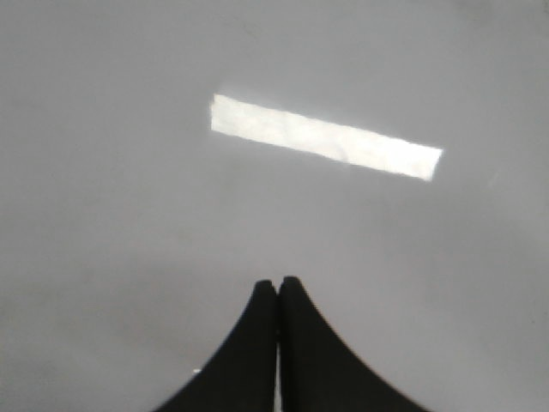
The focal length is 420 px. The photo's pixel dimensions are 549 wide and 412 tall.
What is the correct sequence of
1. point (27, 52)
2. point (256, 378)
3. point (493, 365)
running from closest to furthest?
point (256, 378)
point (493, 365)
point (27, 52)

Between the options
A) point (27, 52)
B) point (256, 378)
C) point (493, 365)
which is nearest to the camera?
point (256, 378)

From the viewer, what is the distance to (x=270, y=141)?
0.23 meters

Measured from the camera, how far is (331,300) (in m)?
0.21

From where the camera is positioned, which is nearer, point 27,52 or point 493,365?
point 493,365

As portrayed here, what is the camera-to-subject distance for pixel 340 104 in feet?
0.78

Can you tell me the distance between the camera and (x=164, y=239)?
205 mm

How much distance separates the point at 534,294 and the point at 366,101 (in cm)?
13.2

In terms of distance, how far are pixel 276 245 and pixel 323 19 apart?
0.14 meters

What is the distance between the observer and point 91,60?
0.23m

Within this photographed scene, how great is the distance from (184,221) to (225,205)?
0.070 feet

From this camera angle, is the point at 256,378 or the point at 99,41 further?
the point at 99,41

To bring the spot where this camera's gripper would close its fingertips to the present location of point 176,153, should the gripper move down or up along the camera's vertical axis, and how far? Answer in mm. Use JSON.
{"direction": "up", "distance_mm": 54}

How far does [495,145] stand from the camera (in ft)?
0.78

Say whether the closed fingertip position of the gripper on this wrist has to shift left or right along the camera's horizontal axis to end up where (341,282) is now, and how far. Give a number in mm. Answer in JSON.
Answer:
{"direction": "right", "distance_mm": 31}

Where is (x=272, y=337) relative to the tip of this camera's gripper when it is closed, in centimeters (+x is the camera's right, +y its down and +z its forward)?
(-0.2, -0.4, -3.3)

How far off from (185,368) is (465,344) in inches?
5.22

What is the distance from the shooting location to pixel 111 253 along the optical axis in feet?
0.66

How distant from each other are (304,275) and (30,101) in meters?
0.17

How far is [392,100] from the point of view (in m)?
0.24

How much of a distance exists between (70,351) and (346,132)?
0.17 metres

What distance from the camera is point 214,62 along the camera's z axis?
235mm

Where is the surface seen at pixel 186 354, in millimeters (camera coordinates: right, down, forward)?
(-42, 73, 196)

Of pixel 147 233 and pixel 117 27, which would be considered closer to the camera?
pixel 147 233

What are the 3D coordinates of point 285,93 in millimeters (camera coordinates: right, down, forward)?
(4, -58, 237)

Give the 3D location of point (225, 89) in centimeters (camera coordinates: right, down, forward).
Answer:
(-2.9, -5.9, 23.1)

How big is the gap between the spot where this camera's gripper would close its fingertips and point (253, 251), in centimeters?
9.4
